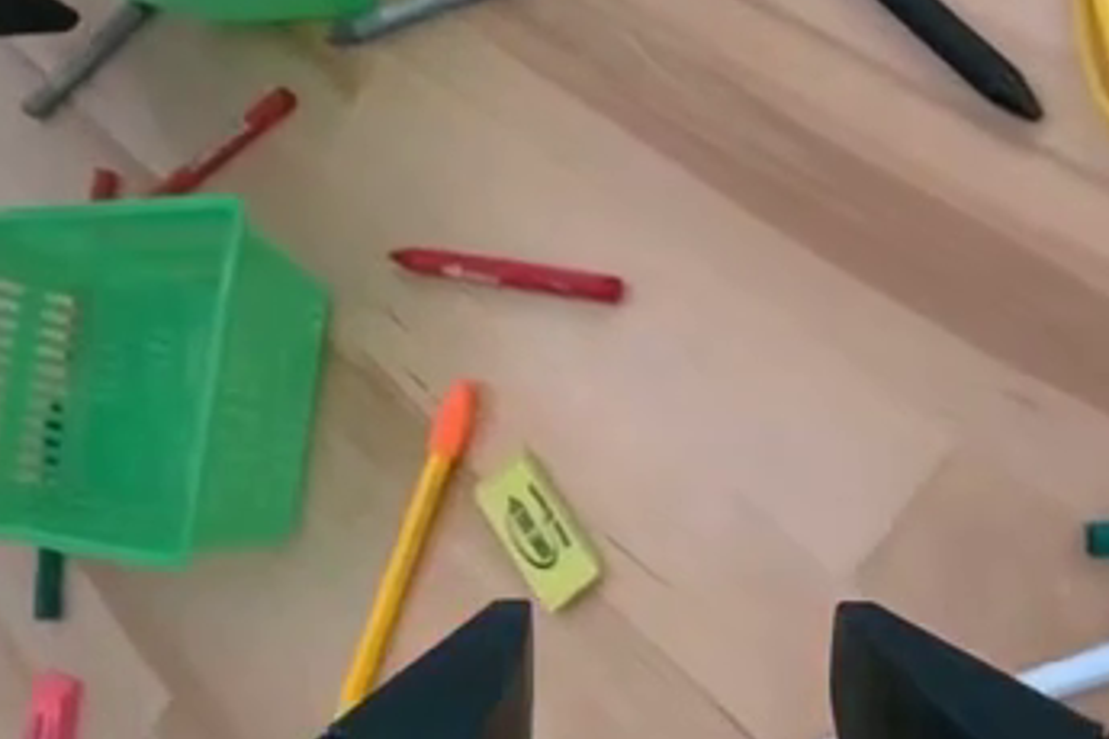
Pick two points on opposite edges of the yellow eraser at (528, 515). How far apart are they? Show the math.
Physical size ≈ 4.6 cm
Edge pixels: (499, 468), (579, 596)
Apparent size = √((579 − 499)² + (596 − 468)²) = 151 px
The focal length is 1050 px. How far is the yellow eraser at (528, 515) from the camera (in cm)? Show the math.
Distance = focal length × physical size / apparent size = 1050 × 4.6 / 151 = 32.0 cm
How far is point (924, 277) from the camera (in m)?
0.268
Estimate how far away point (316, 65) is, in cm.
38.3
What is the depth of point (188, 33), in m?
0.421
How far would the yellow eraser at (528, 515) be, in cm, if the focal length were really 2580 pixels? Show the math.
Distance = focal length × physical size / apparent size = 2580 × 4.6 / 151 = 78.6 cm
